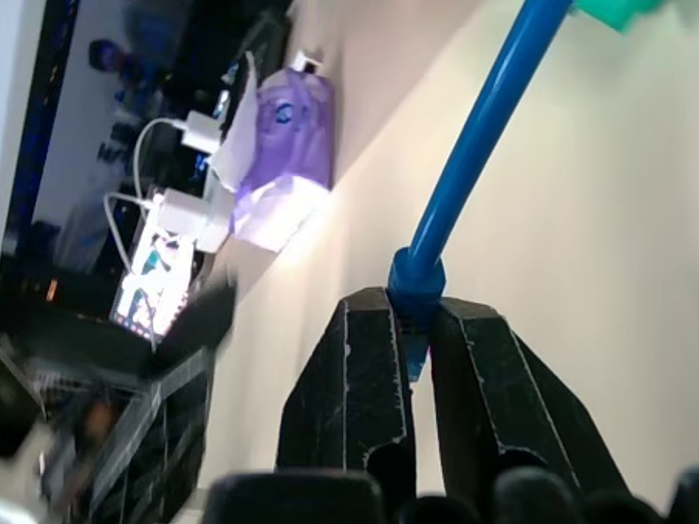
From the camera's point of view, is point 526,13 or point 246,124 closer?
point 526,13

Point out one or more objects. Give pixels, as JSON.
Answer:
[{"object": "cable", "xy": [500, 99]}]

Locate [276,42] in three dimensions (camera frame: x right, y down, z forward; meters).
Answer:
(-0.081, -0.243, 0.697)

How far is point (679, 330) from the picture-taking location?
160 mm

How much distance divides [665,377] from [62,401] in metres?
0.227

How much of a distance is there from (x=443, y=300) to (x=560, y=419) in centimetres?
3.6

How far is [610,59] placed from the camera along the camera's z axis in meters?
0.216

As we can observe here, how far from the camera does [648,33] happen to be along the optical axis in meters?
0.202

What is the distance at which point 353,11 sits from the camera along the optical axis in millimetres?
523

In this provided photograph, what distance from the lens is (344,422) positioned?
0.220ft

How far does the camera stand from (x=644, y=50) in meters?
0.202

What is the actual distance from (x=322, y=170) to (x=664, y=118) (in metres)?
0.285

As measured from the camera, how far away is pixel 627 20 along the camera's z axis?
0.621ft

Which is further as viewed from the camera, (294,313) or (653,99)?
(294,313)

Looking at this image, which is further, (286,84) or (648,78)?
(286,84)

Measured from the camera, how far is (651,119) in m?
0.191

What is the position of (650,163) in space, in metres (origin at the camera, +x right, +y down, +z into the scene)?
(0.092, -0.030, 0.186)

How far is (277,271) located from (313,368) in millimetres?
445
